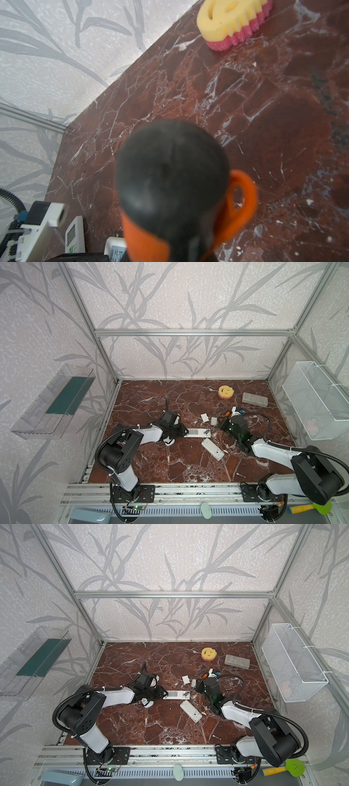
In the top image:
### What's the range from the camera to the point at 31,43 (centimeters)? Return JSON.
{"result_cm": 40.7}

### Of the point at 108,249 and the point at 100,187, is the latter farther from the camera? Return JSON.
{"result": true}

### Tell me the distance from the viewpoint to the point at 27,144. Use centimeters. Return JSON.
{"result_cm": 60.8}

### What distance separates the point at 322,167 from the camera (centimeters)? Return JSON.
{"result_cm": 13.5}

